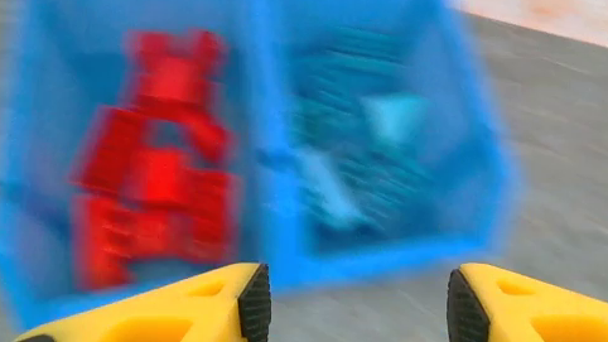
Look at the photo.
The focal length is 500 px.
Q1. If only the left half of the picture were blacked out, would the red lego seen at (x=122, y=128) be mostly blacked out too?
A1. Yes.

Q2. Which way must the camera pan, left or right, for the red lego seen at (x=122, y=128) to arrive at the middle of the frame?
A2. Left.

